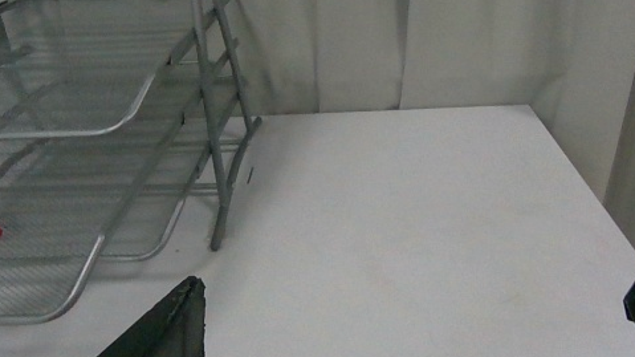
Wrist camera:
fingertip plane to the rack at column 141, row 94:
31 centimeters
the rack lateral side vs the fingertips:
left
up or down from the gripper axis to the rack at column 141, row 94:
down
